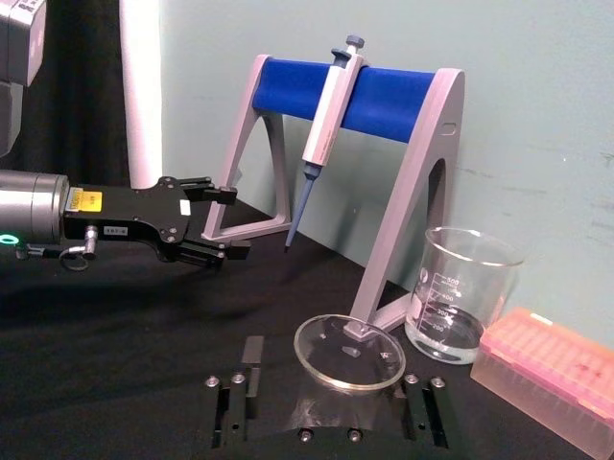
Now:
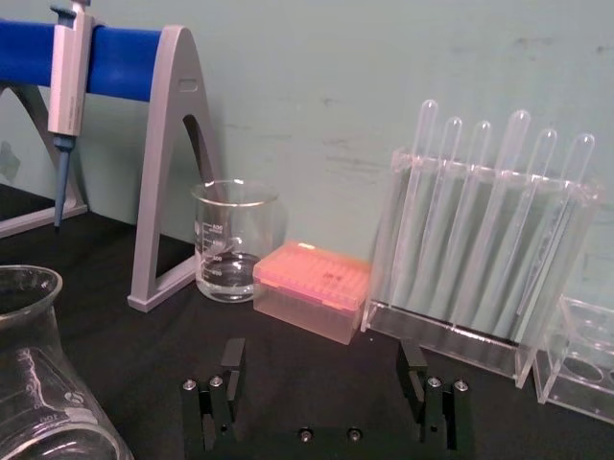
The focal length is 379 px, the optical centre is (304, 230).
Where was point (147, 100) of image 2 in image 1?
[403, 140]
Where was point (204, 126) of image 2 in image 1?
[449, 171]
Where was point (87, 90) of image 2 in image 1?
[341, 125]
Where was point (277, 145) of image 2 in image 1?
[523, 198]
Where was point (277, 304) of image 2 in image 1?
[505, 380]
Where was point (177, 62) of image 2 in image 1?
[446, 106]
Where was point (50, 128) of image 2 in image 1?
[304, 157]
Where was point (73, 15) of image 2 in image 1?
[348, 57]
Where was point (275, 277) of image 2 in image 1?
[509, 350]
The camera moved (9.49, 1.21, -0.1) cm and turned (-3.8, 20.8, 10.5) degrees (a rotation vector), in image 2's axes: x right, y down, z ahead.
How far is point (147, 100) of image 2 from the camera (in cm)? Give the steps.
Same point in image 1: (403, 140)
Lens distortion: small
With the camera's turn undone = (403, 140) rotated by (3.8, -20.8, -10.5) degrees = (244, 111)
Parallax in x = 244 − 147 = 97 px
Pixels from centre = 244 − 304 = -60 px
Depth = (focal length × move right − pixels from centre × move ahead) ÷ parallax = (379 × 9.49 − (-60) × (-0.1)) ÷ 97 = (3596.71 − 6) ÷ 97 = 3590.71 ÷ 97 = 37.0 cm
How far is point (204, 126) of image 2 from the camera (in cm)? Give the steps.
Same point in image 1: (449, 171)
Lens distortion: small
With the camera's turn undone = (449, 171) rotated by (3.8, -20.8, -10.5) degrees = (292, 137)
Parallax in x = 292 − 204 = 88 px
Pixels from centre = 292 − 304 = -12 px
Depth = (focal length × move right − pixels from centre × move ahead) ÷ parallax = (379 × 9.49 − (-12) × (-0.1)) ÷ 88 = (3596.71 − 1.2) ÷ 88 = 3595.51 ÷ 88 = 40.9 cm
